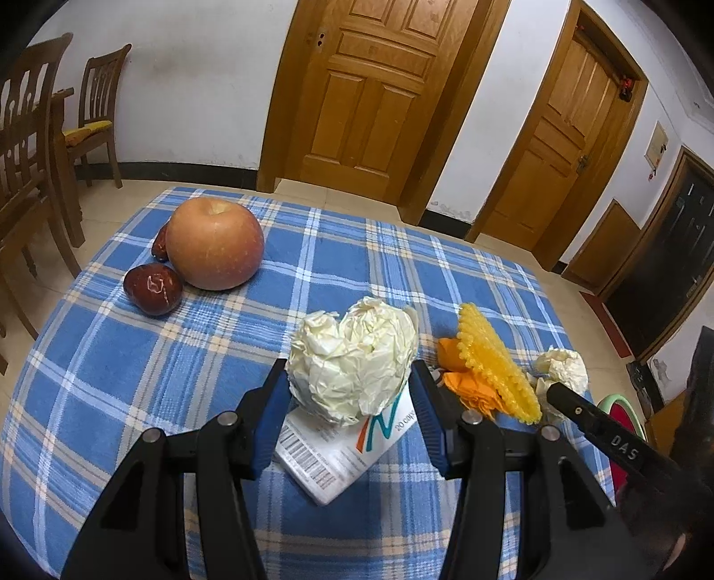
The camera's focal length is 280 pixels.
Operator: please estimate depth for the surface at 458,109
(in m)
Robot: 1.098 m.
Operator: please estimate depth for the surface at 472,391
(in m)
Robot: 0.142 m.
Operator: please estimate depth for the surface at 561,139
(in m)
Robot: 1.285 m.
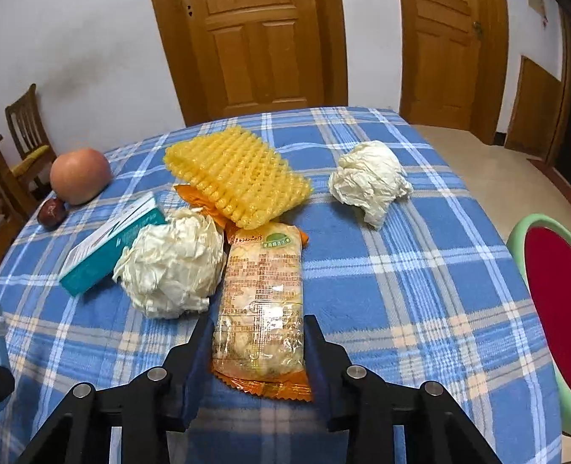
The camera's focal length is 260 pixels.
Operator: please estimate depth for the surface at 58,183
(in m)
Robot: 0.203 m.
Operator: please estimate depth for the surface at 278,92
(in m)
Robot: 1.539 m.
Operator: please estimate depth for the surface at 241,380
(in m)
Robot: 0.101 m.
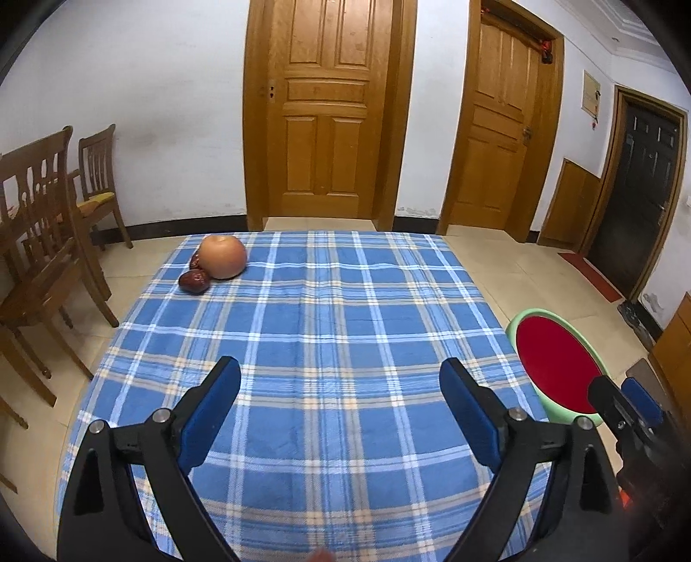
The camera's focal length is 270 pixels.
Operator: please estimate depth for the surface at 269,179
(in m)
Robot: 1.711 m.
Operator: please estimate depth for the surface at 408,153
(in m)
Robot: 1.480 m.
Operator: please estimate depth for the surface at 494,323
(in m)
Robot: 0.334 m.
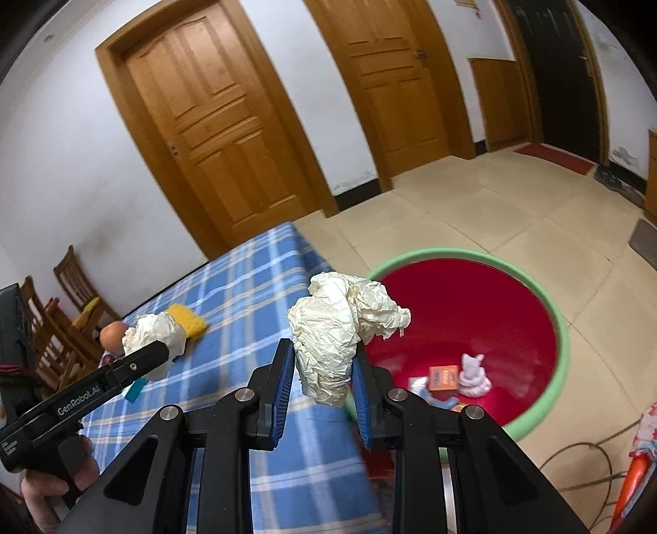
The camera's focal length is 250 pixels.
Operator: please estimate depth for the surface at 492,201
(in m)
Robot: 1.187 m.
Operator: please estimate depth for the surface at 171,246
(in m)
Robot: 1.531 m.
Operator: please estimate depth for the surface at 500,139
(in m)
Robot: 1.630 m.
